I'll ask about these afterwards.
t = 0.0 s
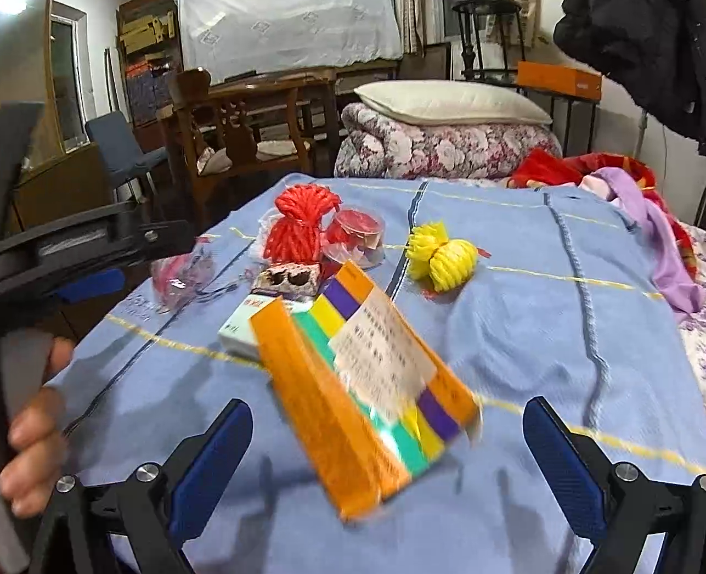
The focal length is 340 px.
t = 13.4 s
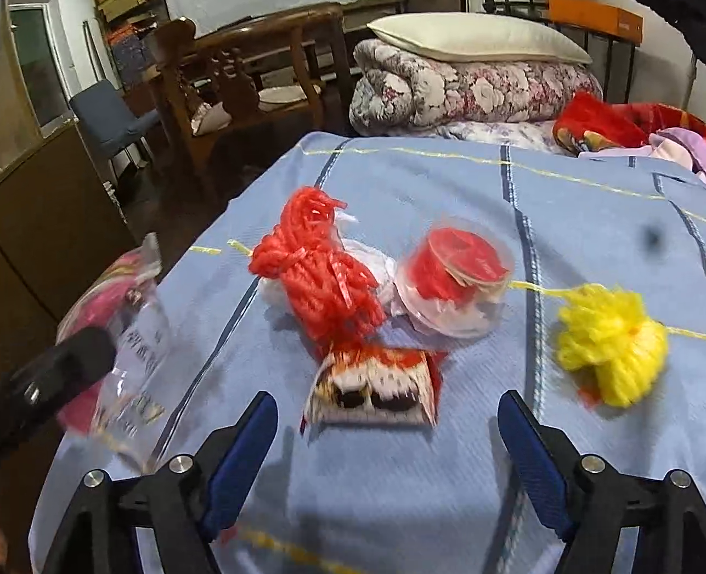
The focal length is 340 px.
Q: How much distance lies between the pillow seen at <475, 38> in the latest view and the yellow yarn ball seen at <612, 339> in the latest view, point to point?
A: ~38 inches
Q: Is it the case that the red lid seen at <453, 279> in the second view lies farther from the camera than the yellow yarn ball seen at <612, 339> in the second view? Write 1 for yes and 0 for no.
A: 1
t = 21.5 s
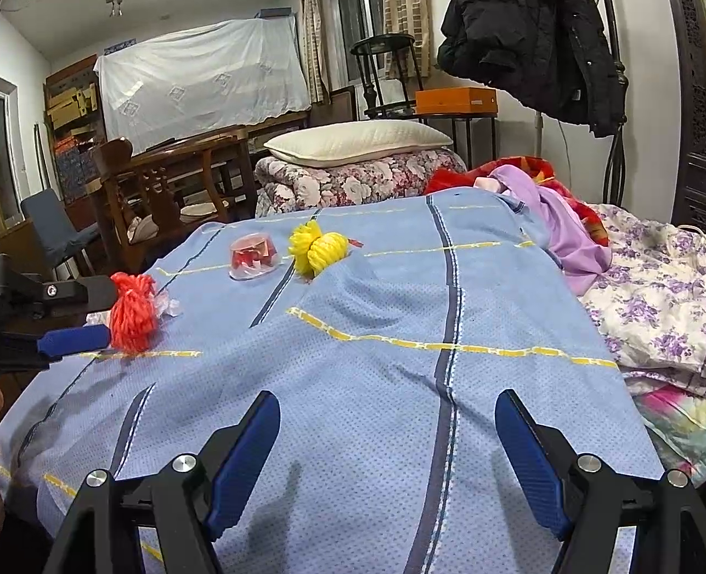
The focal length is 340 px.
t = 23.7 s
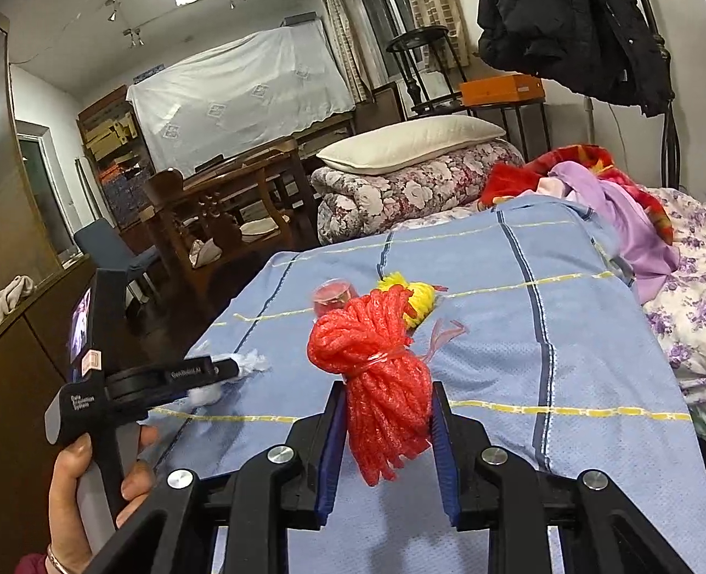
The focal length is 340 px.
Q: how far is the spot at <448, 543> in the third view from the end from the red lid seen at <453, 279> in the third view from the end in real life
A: The distance is about 4 inches.
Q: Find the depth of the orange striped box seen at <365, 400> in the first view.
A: Its depth is about 6 inches.
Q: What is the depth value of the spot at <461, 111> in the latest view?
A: The spot at <461, 111> in the latest view sits about 59 inches away.
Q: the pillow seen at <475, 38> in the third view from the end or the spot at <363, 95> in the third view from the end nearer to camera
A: The pillow seen at <475, 38> in the third view from the end is the nearer one.
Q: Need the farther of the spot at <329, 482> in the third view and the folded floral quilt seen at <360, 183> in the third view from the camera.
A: The folded floral quilt seen at <360, 183> in the third view is farther.
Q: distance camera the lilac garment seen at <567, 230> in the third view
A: I'd say 20 inches.
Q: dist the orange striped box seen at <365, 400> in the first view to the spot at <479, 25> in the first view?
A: About 90 inches apart.
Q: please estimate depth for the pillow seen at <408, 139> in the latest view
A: 44 inches, roughly.
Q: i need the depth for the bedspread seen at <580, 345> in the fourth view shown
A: Approximately 8 inches.
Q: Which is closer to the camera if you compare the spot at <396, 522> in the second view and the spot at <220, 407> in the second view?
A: Closer: the spot at <396, 522> in the second view
